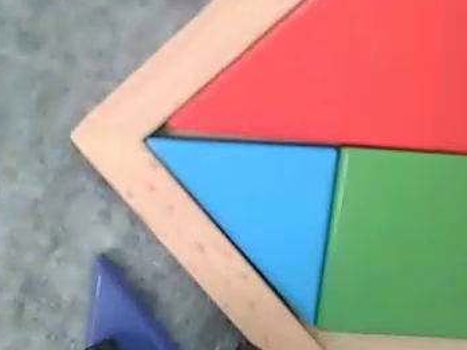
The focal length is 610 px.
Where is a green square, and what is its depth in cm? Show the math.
Position in the image: (428, 228)
Edges: (423, 334), (437, 154)
Span in pixels = √((437 − 423)² + (334 − 154)²) = 181 px
Real span ≈ 3.5 cm
Distance from the camera = focal length × real span ÷ span in pixels = 610 × 3.5 ÷ 181 = 11.8 cm
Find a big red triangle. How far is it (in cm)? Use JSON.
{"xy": [434, 44], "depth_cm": 10.7}
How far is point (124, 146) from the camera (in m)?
0.113
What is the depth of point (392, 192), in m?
0.113
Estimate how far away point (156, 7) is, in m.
0.112
